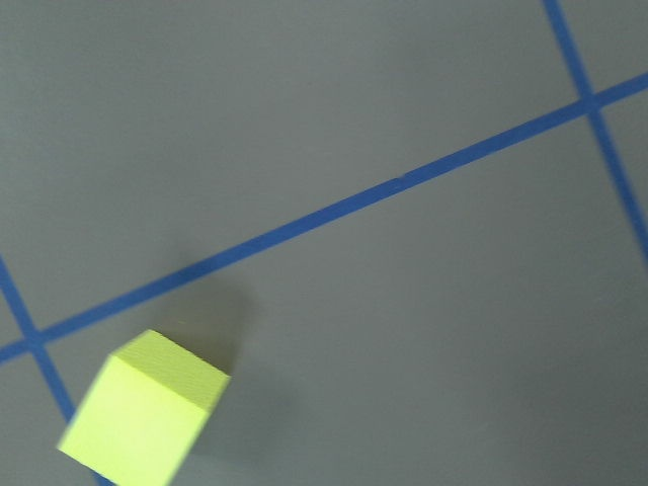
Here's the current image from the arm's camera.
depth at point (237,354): 31cm
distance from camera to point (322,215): 31cm
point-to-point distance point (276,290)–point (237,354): 5cm
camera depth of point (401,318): 31cm
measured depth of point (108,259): 31cm
